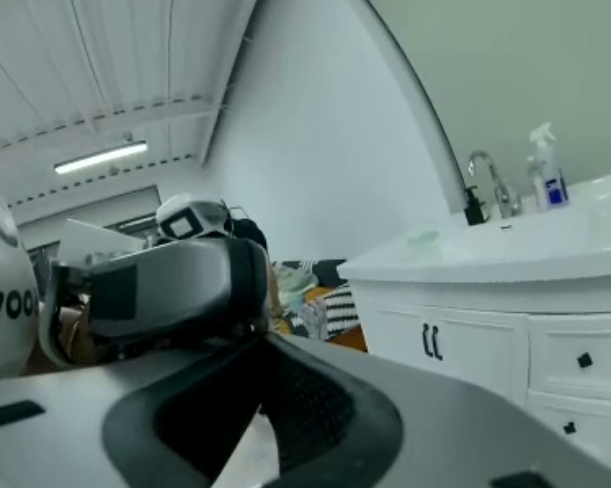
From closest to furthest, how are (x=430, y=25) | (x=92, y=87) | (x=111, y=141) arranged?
(x=430, y=25) → (x=92, y=87) → (x=111, y=141)

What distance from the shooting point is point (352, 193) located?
4.806 ft

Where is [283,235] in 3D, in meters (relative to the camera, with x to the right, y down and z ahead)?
(-0.215, -0.077, 2.416)

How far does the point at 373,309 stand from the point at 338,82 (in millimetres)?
1169

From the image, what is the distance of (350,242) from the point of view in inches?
64.47

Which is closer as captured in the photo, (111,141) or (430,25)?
(430,25)

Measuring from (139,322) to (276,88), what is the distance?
201.1 centimetres

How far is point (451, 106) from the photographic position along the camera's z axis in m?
0.964

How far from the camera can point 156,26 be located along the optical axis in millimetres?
1241

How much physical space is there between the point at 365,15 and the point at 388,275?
1.259 metres

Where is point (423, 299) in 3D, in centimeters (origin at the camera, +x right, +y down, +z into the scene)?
(35.5, 17.0, 72.4)

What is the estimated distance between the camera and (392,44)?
0.998 m

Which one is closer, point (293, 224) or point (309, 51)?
point (309, 51)

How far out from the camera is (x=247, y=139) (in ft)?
7.762

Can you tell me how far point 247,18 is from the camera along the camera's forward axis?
55.33 inches

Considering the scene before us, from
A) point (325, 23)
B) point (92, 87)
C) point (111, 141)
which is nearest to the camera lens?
point (325, 23)

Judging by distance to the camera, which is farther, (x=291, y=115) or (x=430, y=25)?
(x=291, y=115)

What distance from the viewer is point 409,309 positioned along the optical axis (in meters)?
0.787

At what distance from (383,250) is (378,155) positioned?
517mm

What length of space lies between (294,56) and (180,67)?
1.277 m

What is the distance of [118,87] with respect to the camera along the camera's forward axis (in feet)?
5.371

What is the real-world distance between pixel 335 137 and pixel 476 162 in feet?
2.800

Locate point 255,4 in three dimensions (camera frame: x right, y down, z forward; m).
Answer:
(-0.338, -1.931, 1.420)
